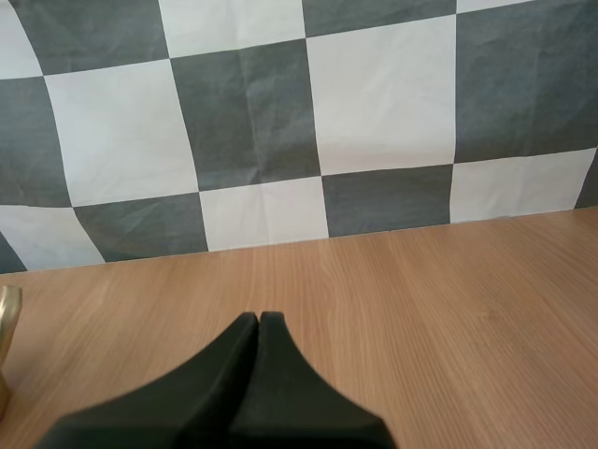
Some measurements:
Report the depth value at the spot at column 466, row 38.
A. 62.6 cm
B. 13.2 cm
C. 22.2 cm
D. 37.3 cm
D

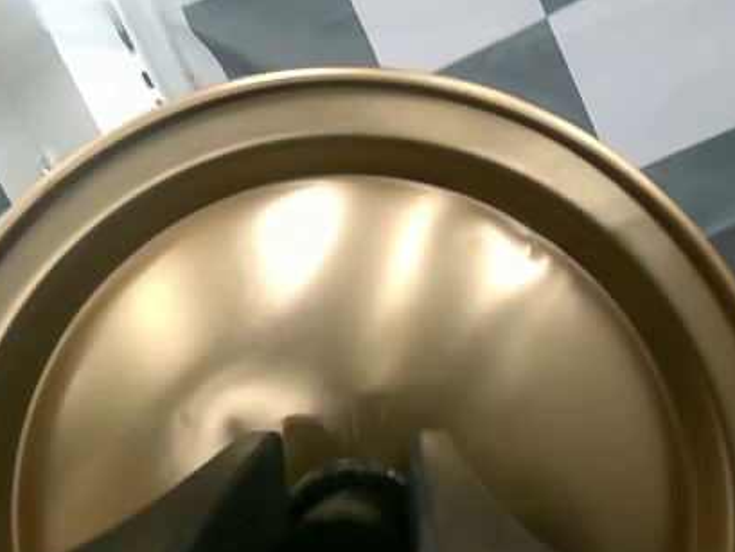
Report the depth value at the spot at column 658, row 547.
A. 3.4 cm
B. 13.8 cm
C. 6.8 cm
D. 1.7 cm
B

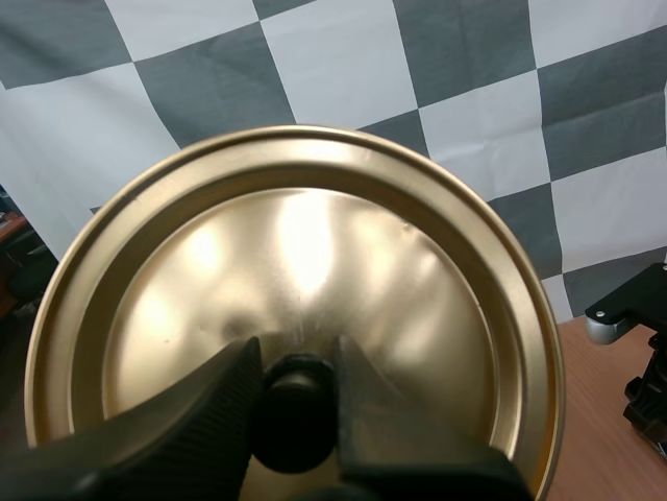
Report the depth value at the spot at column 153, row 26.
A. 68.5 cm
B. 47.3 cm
B

